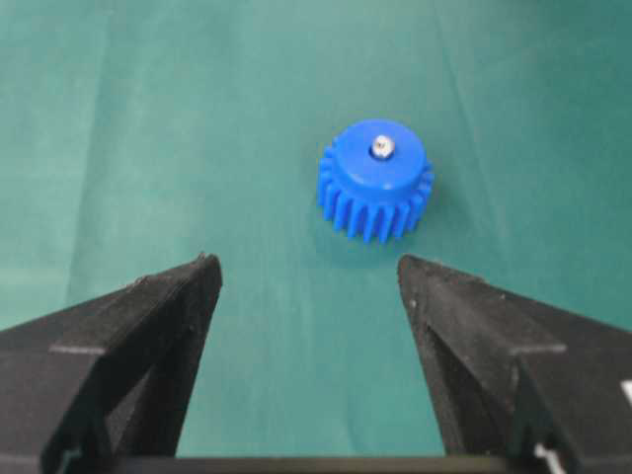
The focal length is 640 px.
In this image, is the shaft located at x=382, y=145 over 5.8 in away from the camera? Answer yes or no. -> yes
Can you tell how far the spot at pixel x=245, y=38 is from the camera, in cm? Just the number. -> 45.9
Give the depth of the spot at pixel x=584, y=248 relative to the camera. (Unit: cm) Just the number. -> 38.5
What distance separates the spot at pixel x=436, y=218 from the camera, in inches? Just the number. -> 15.3
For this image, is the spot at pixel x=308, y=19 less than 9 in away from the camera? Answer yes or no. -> no
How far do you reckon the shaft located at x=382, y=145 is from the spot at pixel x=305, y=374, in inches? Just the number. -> 5.1
